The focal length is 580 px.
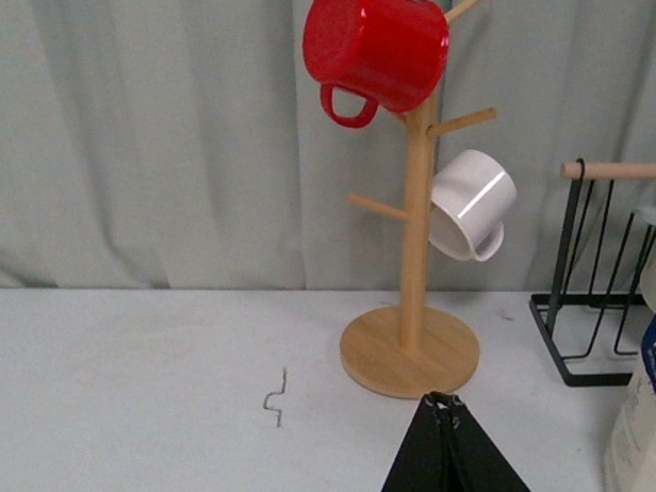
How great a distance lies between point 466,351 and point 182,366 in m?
0.251

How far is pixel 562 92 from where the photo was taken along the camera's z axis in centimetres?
48.2

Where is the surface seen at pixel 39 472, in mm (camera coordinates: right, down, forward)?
(-205, 162, 421)

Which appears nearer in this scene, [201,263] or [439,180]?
[439,180]

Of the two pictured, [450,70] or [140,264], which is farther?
[140,264]

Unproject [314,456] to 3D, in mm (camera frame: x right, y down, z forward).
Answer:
(-10, 155, 422)

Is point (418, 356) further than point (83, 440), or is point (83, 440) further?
point (418, 356)

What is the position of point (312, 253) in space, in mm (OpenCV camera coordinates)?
(-14, 8, 582)

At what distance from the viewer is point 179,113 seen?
505 millimetres

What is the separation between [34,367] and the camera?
0.525m

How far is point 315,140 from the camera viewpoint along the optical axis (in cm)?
50.5

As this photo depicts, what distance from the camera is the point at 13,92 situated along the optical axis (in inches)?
19.82

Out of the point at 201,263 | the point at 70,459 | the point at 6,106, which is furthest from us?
the point at 201,263

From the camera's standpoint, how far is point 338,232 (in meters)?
0.565

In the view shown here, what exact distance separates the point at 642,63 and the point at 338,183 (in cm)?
27.7

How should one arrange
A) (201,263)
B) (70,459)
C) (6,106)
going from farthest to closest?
(201,263), (6,106), (70,459)

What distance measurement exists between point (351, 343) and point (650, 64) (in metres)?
0.346

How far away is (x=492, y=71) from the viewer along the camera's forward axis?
0.470m

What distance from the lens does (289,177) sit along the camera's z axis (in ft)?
1.780

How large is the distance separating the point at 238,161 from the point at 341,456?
27.2 centimetres

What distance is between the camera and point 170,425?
1.497 feet

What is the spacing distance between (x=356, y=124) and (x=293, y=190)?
159mm

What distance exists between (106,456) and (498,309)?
0.377m
